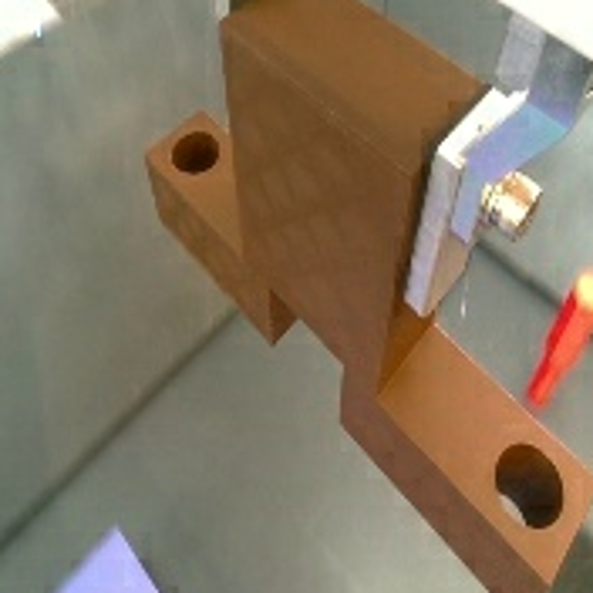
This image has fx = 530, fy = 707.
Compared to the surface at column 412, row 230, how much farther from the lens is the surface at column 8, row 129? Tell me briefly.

22.4 centimeters.

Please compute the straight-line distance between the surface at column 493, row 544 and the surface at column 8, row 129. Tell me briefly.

Straight line: 34.6 centimeters.

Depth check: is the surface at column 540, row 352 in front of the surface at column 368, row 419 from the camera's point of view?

No

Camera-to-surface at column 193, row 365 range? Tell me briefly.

The depth is 42.7 centimeters.

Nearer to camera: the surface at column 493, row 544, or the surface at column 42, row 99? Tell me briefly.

The surface at column 493, row 544, I think.

